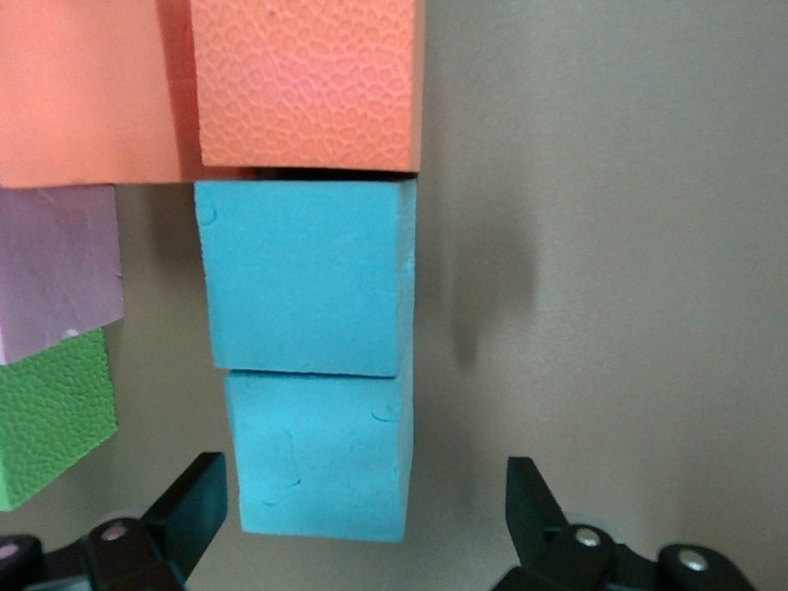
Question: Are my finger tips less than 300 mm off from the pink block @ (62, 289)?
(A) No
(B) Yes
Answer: B

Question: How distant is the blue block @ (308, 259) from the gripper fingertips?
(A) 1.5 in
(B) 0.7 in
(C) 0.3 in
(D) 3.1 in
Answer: D

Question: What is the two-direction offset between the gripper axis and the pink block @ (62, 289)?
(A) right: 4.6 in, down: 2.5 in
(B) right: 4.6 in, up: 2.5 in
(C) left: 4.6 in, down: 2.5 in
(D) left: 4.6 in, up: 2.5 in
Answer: D

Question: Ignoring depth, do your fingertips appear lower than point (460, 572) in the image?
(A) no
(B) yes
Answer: A

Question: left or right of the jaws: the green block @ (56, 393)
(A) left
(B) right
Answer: A

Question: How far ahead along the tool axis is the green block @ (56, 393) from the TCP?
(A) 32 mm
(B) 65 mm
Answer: A

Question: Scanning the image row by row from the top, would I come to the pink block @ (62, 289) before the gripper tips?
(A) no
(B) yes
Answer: B

